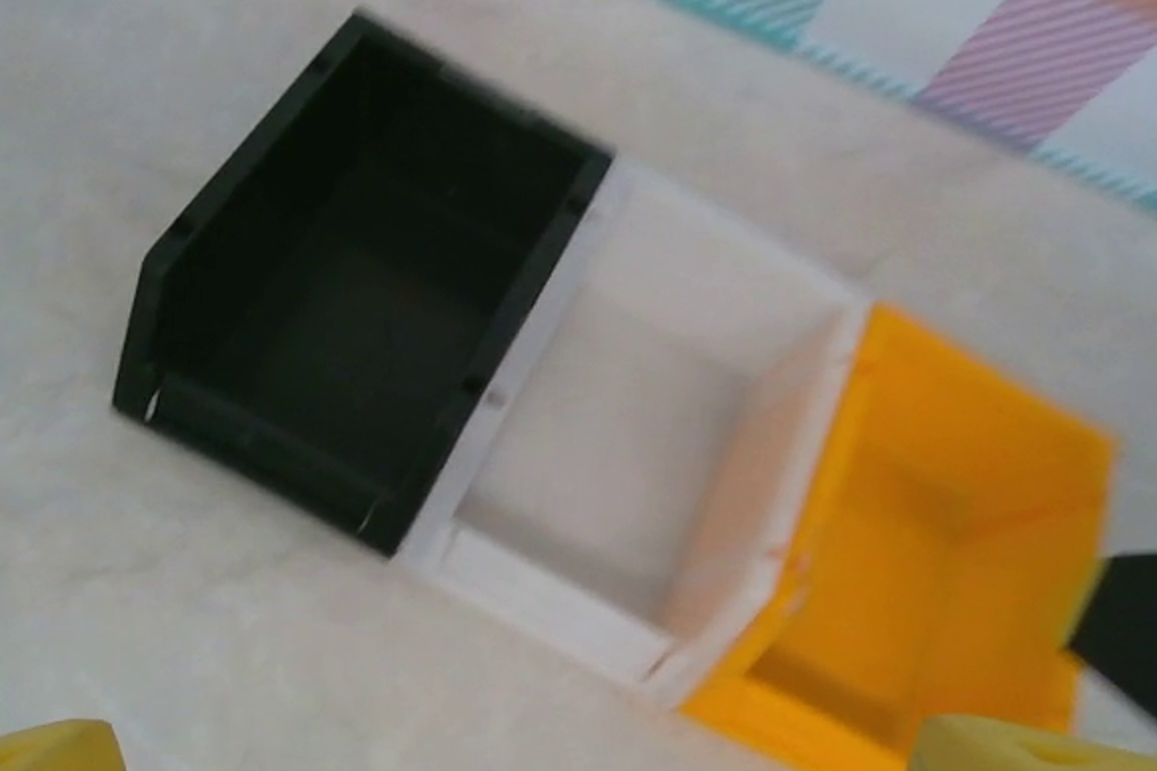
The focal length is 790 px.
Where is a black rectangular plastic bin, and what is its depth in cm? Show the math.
Location: (334, 300)
Edges: (235, 468), (457, 70)
Size in pixels = sqrt((457 - 235)^2 + (468 - 70)^2) = 456 px
Real size: about 18.6 cm
Depth = focal length * real size / size in pixels = 790 * 18.6 / 456 = 32.2 cm
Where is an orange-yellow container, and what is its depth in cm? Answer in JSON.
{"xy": [940, 566], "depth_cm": 37.7}
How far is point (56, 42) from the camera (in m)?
0.368
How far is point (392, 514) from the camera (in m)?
0.276
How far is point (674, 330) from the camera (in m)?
0.382
